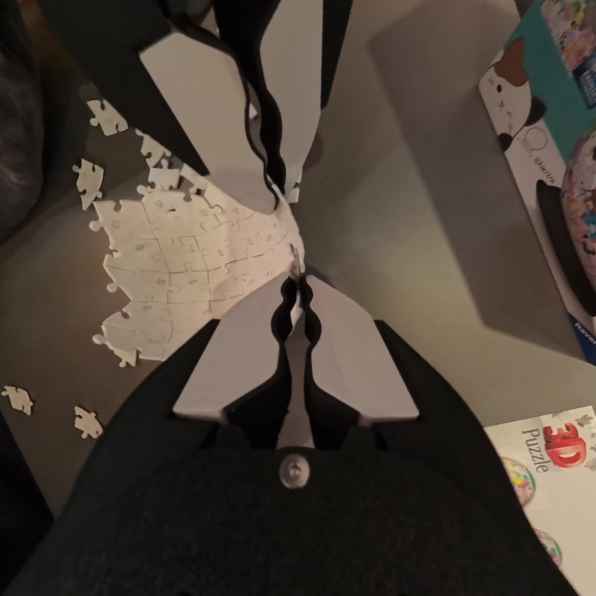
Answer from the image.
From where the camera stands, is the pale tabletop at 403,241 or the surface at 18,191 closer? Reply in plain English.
That's the pale tabletop at 403,241.
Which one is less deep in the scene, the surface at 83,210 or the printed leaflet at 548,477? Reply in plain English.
That's the printed leaflet at 548,477.
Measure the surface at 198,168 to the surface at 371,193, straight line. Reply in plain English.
Around 12.2 centimetres.
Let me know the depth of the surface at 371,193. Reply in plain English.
It's 17.7 centimetres away.
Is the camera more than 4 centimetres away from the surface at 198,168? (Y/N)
Y
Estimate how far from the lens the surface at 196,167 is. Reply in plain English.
I'd say 9.9 centimetres.
